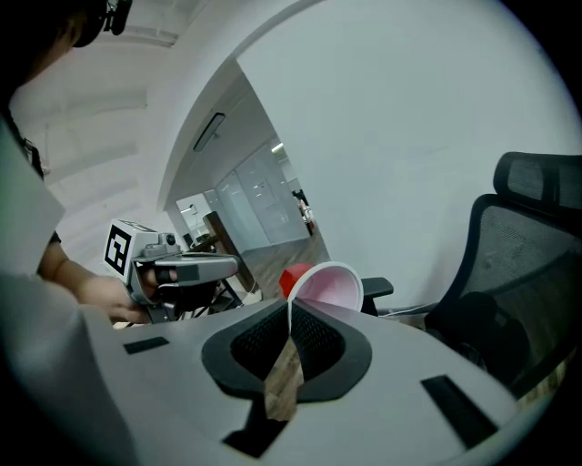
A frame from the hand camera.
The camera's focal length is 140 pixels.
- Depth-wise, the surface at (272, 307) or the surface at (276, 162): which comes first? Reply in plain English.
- The closer one is the surface at (272, 307).
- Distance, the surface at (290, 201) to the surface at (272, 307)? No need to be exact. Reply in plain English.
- Around 303 cm.
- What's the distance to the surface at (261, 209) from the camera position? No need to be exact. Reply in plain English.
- 348 cm or so.
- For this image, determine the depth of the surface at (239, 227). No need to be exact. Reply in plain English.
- 410 cm, roughly.
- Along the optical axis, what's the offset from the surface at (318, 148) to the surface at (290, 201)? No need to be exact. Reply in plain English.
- 239 cm more distance.
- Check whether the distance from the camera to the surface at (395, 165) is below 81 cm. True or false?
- True
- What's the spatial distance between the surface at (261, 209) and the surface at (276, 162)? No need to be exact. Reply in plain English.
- Straight line: 125 cm.
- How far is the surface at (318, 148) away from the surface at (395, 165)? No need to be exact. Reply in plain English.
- 38 cm or so.
